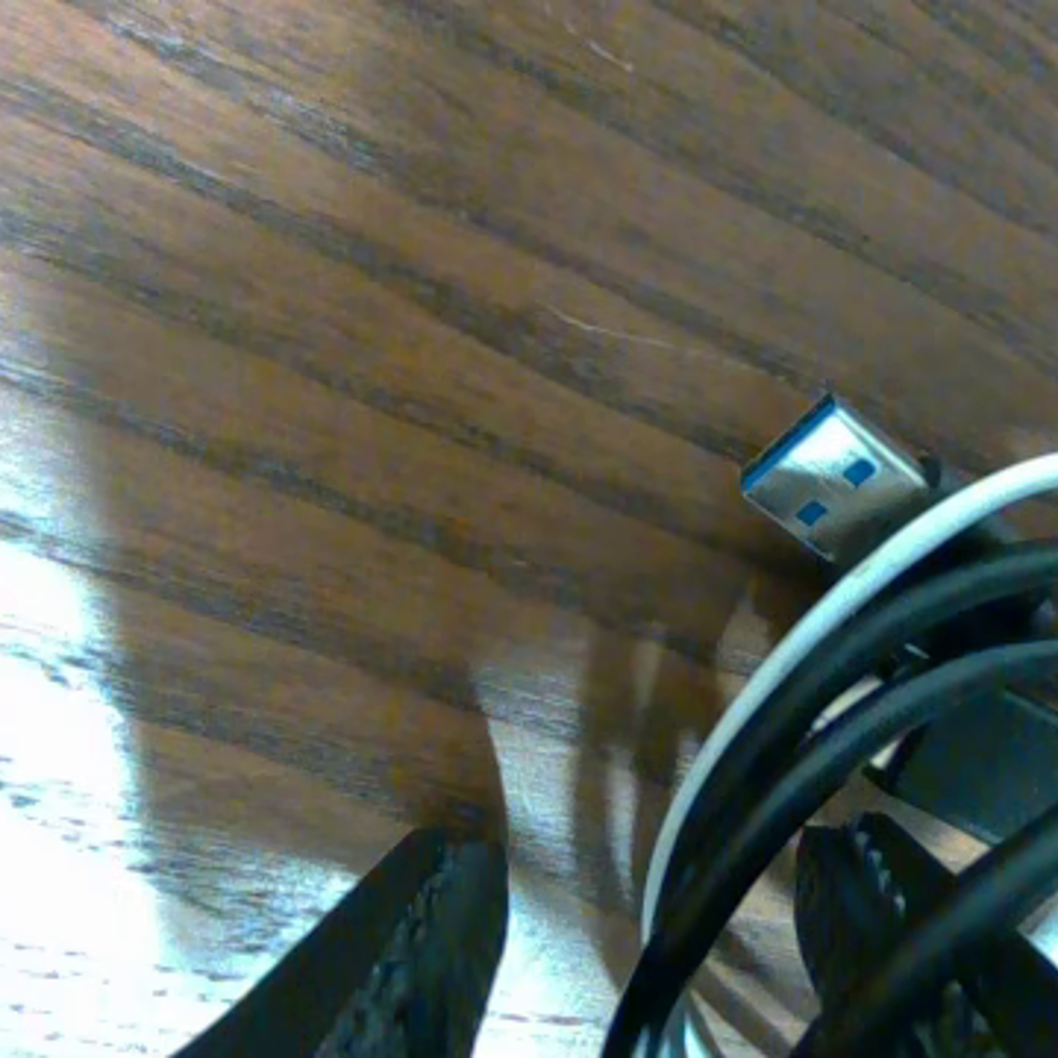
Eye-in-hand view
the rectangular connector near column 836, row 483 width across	14 mm.
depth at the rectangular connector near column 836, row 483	91 mm.
